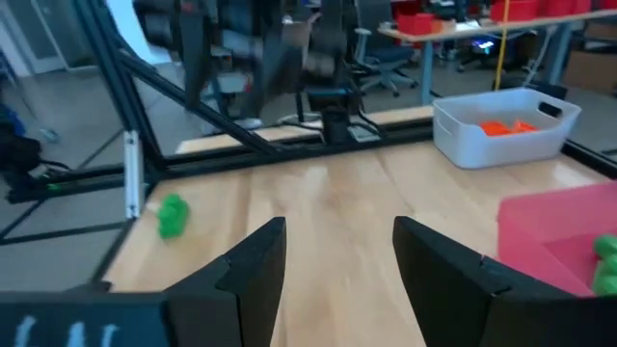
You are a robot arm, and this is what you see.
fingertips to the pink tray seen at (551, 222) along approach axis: 209 mm.
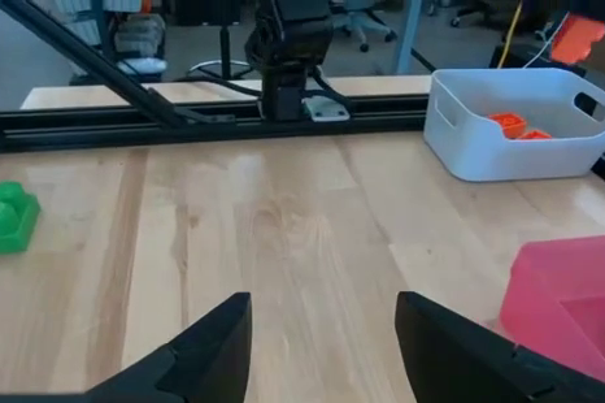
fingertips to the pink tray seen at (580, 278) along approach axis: 202 mm.
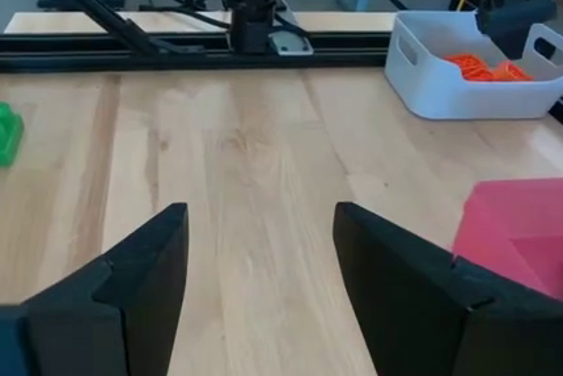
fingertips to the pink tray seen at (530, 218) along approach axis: 211 mm.
